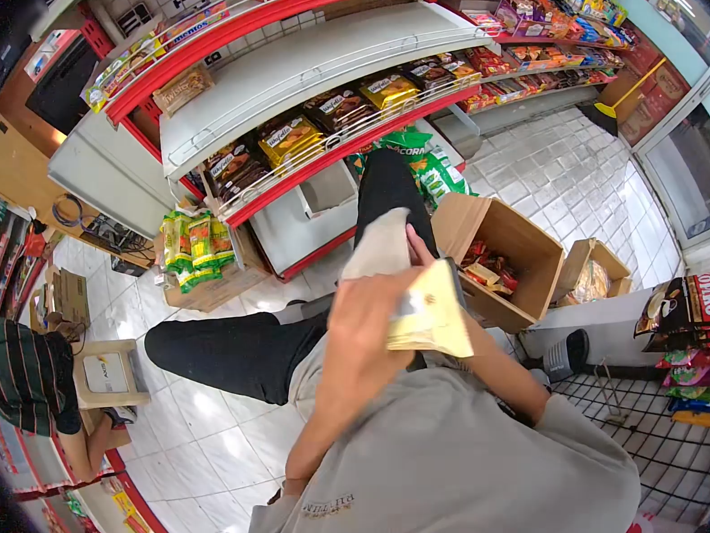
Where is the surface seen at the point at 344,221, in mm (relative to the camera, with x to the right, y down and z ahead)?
(-41, -166, 1016)

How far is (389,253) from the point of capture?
14.54 inches

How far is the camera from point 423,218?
0.658 meters

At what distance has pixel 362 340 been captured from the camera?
228 mm

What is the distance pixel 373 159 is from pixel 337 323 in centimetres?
62.4

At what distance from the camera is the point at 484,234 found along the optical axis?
0.968m

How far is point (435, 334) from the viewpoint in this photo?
21.3 cm

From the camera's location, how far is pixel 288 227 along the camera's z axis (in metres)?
1.046

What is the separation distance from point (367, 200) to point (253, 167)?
29.4cm

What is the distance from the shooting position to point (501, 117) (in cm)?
130.4

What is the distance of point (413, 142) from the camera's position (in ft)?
2.701

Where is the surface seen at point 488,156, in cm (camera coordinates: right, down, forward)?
(74.5, -62.0, 134.9)

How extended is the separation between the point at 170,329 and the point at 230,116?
1.726 feet

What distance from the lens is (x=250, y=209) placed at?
0.665m

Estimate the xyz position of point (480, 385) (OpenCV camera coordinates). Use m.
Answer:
(0.209, 0.201, 0.401)

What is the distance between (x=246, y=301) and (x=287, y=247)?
0.362 m

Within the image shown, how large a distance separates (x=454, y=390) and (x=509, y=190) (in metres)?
1.280
